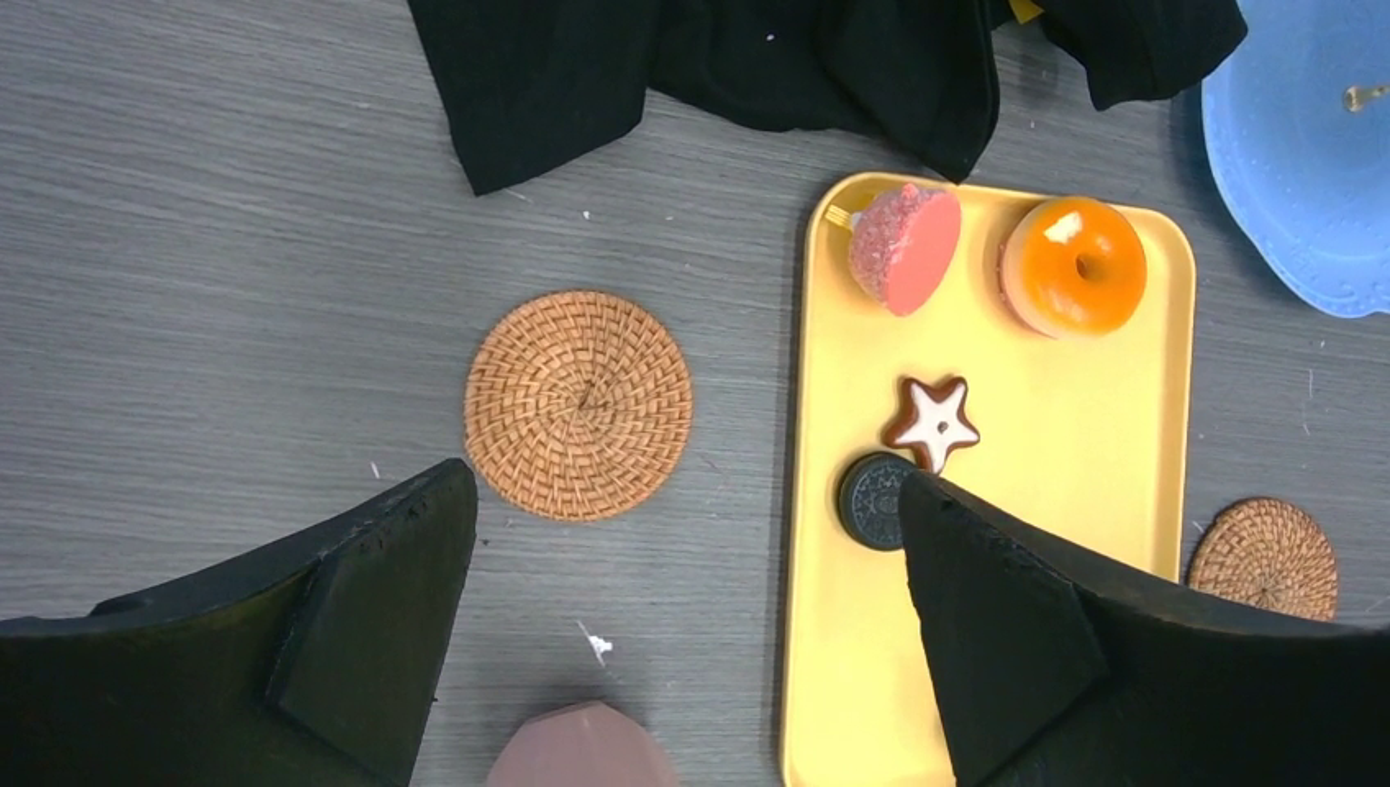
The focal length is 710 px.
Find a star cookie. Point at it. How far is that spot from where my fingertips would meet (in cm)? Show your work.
Where the fingertips would meet: pixel (682, 482), depth ≈ 14.9 cm
Star cookie: pixel (933, 430), depth ≈ 33.5 cm
Forward = object depth - fingertip depth = 33.5 - 14.9 = 18.6 cm
Right of the fingertips ≈ 11.5 cm
Down from the fingertips ≈ -0.3 cm
Straight-line distance = √(forward² + right² + down²) = √(18.6² + 11.5² + (-0.3)²) = 21.9 cm
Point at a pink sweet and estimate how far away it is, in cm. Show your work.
Location: (905, 238)
Edges: (878, 302), (924, 188)
Size in the image = √((924 - 878)² + (302 - 188)²) = 123 px
Physical size ≈ 4.9 cm
Distance from the camera = focal length · physical size / size in the image = 710 · 4.9 / 123 = 28.3 cm
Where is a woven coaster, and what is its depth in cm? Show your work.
Location: (576, 392)
Edges: (577, 291), (577, 520)
Size in the image = 520 - 291 = 229 px
Physical size ≈ 9.8 cm
Distance from the camera = focal length · physical size / size in the image = 710 · 9.8 / 229 = 30.4 cm
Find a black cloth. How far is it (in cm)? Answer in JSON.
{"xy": [866, 66], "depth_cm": 29.8}
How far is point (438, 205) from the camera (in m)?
0.29
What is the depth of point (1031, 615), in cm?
8.9
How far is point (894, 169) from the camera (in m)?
0.34
